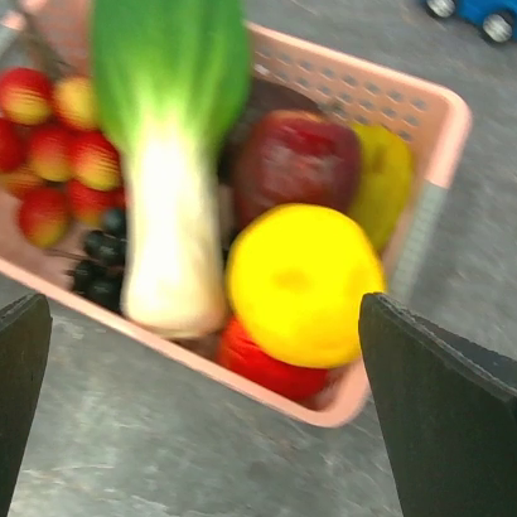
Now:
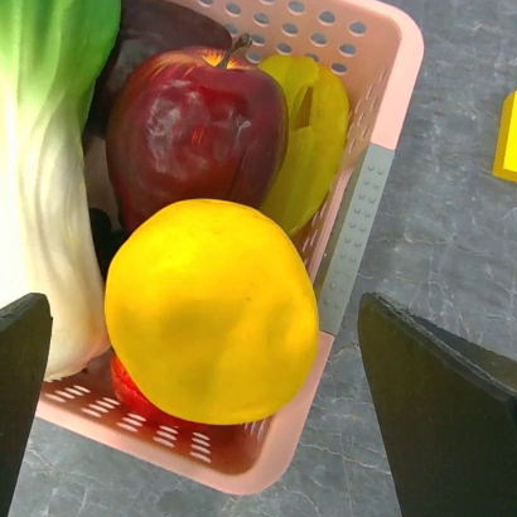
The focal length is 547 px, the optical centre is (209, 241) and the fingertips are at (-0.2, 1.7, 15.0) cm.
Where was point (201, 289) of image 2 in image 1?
[300, 259]
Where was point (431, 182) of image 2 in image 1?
[483, 231]
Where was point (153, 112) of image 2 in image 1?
[268, 148]
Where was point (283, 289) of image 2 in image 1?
[359, 262]
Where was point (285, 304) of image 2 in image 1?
[360, 272]
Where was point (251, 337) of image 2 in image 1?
[335, 294]
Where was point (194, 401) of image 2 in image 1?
[291, 342]
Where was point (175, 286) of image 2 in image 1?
[282, 257]
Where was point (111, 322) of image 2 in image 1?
[233, 288]
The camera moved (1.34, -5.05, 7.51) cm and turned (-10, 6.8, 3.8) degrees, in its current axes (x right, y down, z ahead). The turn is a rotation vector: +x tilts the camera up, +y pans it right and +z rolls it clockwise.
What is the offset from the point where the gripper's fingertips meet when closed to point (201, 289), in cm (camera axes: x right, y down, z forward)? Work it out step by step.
Match in image 1: (300, 259)
Lens distortion: small
Corrected for the turn = (300, 259) rotated by (10, -6.8, -3.8) degrees = (233, 159)
Parallax in y = 159 - 289 = -130 px
Pixels from centre = 159 - 241 = -82 px
Depth = (focal length * move down - pixels from centre * move ahead) / parallax = (547 * (-5.05) - (-82) * 7.51) / (-130) = (-2762.35 - (-615.82)) / (-130) = -2146.53 / (-130) = 16.5 cm
Right of the camera = (x - centre x) * depth / focal length = (201 - 209) * 16.5 / 547 = -0.2 cm
Down from the camera = (y - centre y) * depth / focal length = (289 - 241) * 16.5 / 547 = 1.4 cm
Offset = (right, down, depth) - fingertips = (-0.2, 1.4, 16.5) - (-0.2, 1.7, 15.0) = (0.0, -0.3, 1.5) cm
If I closed now, would that point be between the fingertips? maybe
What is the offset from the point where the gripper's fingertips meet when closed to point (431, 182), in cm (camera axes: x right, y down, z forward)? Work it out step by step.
Match in image 1: (483, 231)
Lens distortion: small
Corrected for the turn = (483, 231) rotated by (10, -6.8, -3.8) degrees = (406, 121)
Parallax in y = 121 - 182 = -61 px
Pixels from centre = 121 - 241 = -120 px
Depth = (focal length * move down - pixels from centre * move ahead) / parallax = (547 * (-5.05) - (-120) * 7.51) / (-61) = (-2762.35 - (-901.2)) / (-61) = -1861.15 / (-61) = 30.5 cm
Right of the camera = (x - centre x) * depth / focal length = (431 - 209) * 30.5 / 547 = 12.4 cm
Down from the camera = (y - centre y) * depth / focal length = (182 - 241) * 30.5 / 547 = -3.3 cm
Offset = (right, down, depth) - fingertips = (12.4, -3.3, 30.5) - (-0.2, 1.7, 15.0) = (12.6, -5.0, 15.5) cm
If I closed now, would that point be between the fingertips? no
